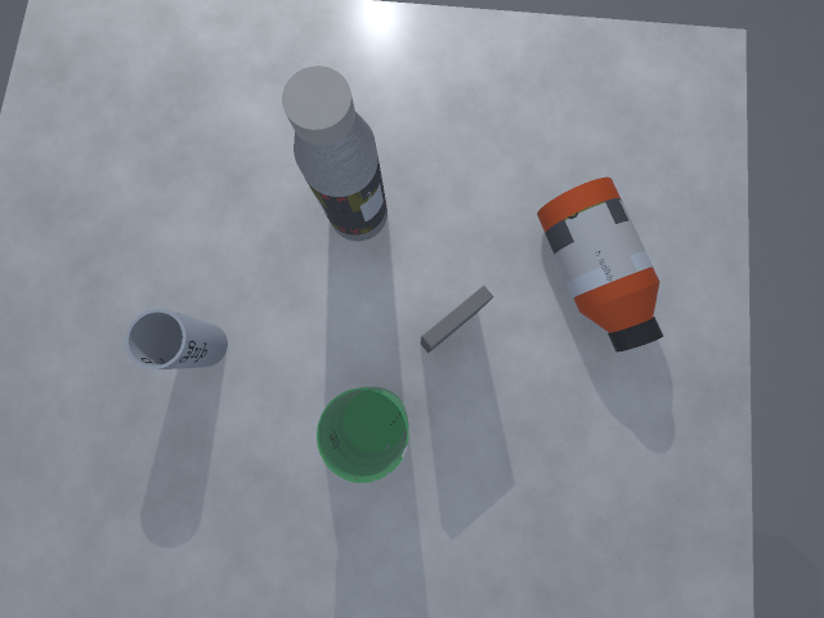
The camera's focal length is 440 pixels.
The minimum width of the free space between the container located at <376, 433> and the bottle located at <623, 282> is 132 millimeters.
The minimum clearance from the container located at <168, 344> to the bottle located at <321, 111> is 107 millimeters.
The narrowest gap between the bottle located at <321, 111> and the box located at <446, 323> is 83 millimeters.
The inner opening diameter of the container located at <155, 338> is 31 millimeters.
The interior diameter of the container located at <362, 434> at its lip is 47 millimeters.
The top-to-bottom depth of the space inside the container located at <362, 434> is 69 millimeters.
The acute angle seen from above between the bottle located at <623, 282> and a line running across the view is 69 deg.
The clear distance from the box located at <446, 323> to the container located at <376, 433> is 35 millimeters.
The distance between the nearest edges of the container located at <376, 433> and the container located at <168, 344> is 91 millimeters.
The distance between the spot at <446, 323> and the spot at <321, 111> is 125 millimeters.
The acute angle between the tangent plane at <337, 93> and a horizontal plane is 0 deg.
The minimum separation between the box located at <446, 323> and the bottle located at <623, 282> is 59 millimeters.
